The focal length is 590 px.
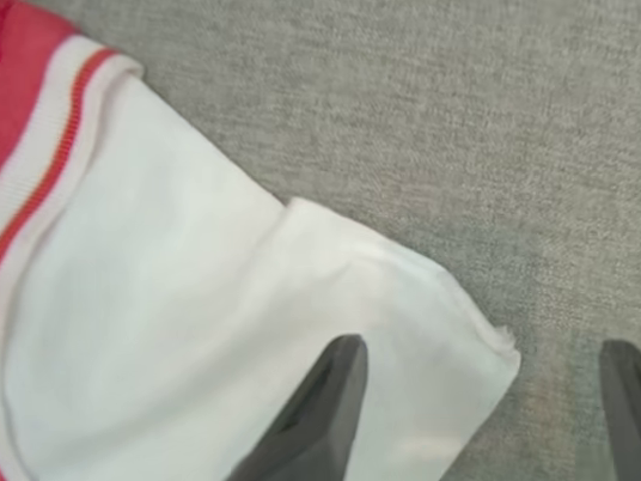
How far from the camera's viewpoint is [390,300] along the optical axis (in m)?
0.130

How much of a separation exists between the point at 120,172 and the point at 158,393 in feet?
0.168

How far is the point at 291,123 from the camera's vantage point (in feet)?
0.455

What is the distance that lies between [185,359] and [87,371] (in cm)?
2.4

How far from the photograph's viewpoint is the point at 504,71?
0.420 ft

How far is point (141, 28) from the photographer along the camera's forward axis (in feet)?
0.487

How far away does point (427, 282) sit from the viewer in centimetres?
12.6

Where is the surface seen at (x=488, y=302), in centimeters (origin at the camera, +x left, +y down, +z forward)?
(-3.7, 1.4, 12.6)

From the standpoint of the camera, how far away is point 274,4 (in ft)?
0.464

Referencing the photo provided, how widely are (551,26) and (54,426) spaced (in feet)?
0.487

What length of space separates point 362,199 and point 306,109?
0.93 inches

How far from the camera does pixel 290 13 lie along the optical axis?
141 millimetres

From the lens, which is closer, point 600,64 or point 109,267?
point 600,64

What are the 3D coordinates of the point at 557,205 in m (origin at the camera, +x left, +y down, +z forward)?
(-0.052, -0.008, 0.124)

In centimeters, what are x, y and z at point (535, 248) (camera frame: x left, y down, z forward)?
(-4.7, 0.1, 12.4)

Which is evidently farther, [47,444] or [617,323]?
[47,444]

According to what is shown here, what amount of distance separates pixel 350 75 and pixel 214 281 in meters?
0.056

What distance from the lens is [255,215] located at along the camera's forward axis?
139 mm

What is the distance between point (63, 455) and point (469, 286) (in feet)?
0.347

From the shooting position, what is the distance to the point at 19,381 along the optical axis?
0.154m

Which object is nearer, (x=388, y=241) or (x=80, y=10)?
(x=388, y=241)
